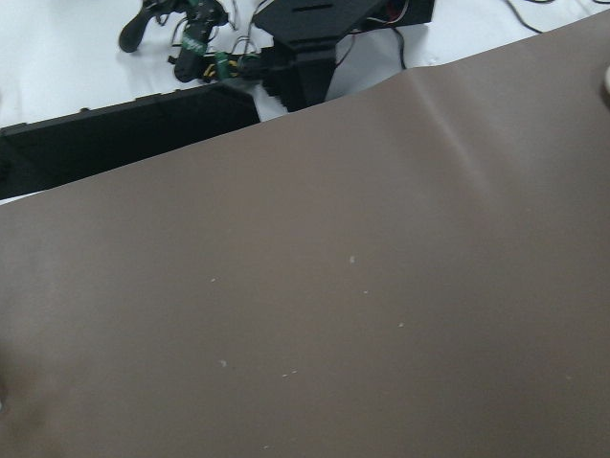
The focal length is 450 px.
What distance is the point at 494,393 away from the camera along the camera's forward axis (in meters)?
0.391

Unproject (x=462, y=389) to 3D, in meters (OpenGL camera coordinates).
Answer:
(0.140, -0.143, -0.395)

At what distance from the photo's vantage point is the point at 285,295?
0.449 metres

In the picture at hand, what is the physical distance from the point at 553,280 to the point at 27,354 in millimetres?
528

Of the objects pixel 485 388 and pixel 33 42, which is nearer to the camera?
pixel 485 388

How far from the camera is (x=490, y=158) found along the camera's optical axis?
1.602 ft

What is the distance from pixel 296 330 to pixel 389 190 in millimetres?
180

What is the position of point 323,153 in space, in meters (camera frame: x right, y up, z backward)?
(0.021, 0.087, -0.514)

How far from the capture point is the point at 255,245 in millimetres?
476

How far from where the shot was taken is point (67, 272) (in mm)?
486

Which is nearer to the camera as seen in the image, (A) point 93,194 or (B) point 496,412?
(B) point 496,412

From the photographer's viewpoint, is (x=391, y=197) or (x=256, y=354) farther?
(x=391, y=197)

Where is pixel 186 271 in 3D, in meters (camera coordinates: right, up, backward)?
(-0.126, -0.045, -0.471)

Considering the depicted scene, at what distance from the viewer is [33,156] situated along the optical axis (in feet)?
1.793

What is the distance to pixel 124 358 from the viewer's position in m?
0.440

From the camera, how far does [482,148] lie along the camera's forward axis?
49.5cm

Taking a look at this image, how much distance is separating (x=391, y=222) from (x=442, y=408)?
0.185 meters

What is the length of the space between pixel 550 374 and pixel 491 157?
0.750 ft

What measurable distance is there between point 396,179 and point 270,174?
0.466ft

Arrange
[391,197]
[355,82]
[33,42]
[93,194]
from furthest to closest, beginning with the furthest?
[33,42]
[355,82]
[93,194]
[391,197]

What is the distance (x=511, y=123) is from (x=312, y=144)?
0.744 ft

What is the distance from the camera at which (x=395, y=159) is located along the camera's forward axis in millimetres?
501

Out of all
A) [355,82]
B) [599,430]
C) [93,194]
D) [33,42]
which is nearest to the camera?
[599,430]
